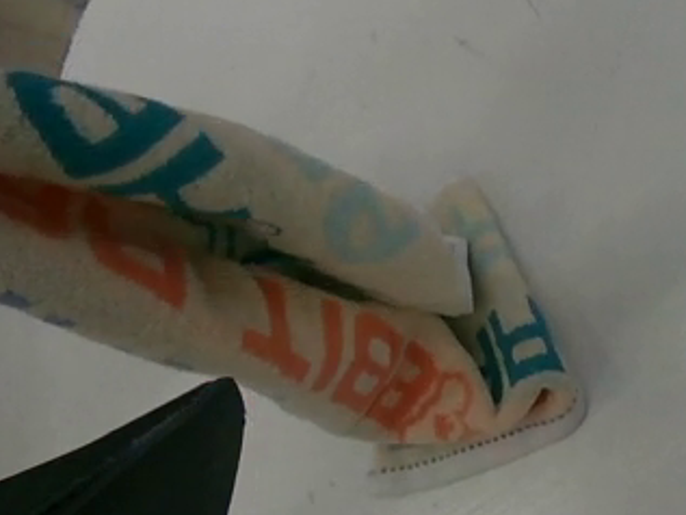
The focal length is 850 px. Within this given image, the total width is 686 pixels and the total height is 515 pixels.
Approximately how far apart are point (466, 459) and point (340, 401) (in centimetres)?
10.5

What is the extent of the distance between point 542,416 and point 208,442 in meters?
0.27

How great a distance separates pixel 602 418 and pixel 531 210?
107mm

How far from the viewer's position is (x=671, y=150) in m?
0.37

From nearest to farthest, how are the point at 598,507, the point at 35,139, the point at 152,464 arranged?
the point at 152,464 → the point at 35,139 → the point at 598,507

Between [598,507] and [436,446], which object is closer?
[598,507]

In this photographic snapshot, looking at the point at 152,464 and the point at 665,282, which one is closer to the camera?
the point at 152,464

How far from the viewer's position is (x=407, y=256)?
1.065ft

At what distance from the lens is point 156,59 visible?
0.60 metres

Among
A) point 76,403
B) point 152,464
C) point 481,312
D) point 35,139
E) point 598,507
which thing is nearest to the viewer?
point 152,464

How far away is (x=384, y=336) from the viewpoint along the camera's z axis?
1.096 feet

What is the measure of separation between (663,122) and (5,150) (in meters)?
0.28

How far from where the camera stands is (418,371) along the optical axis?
0.35m

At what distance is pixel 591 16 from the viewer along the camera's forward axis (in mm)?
412

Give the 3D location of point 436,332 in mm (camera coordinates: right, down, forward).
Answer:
(40, 32, 360)

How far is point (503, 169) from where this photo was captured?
16.73 inches

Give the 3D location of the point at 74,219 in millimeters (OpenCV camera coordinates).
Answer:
(-74, -10, 256)

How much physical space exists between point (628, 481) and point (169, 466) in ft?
0.94

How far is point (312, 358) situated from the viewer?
31.0 centimetres

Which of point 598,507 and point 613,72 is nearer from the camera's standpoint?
point 598,507

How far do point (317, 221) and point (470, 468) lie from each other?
17.3cm

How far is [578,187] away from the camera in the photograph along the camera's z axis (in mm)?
398

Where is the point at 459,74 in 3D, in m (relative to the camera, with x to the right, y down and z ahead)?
(0.062, -0.097, 0.452)
